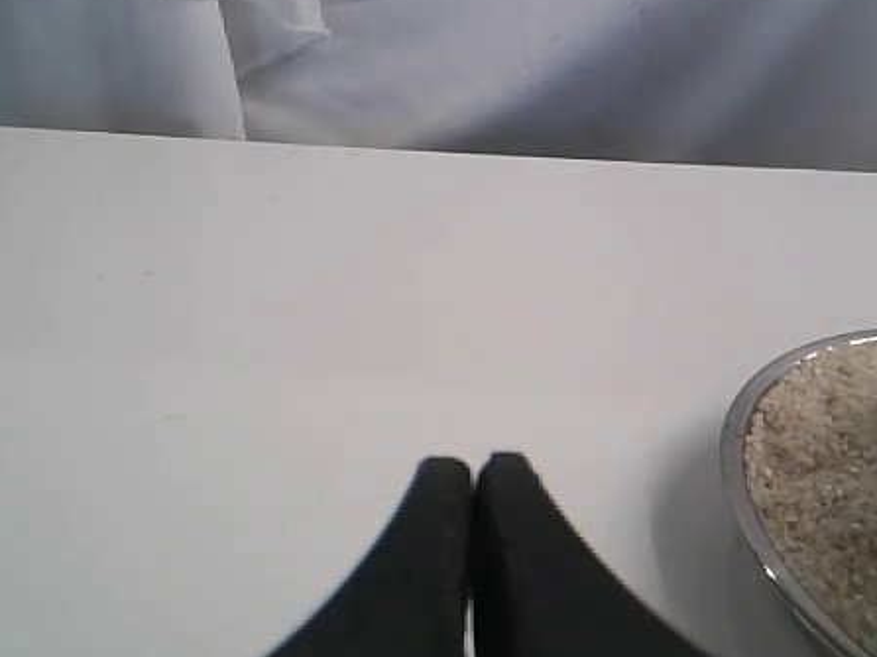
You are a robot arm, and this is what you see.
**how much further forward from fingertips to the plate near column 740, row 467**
20.6 centimetres

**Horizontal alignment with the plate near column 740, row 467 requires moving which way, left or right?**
Right

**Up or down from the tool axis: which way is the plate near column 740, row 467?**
Down

